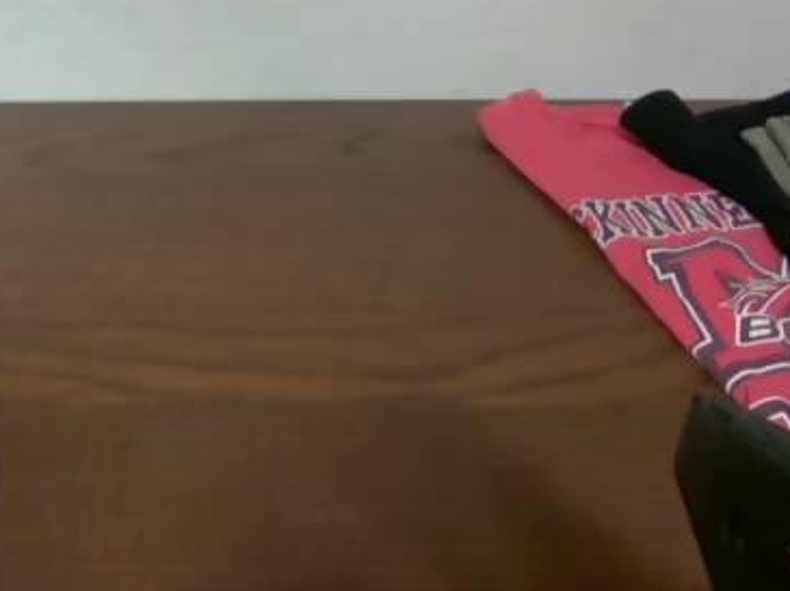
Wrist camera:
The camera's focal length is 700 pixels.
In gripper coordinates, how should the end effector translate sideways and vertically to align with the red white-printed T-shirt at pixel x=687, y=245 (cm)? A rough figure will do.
Go 21 cm to the right and 12 cm down.
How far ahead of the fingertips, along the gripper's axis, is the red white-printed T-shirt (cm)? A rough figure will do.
29 cm along the approach axis.
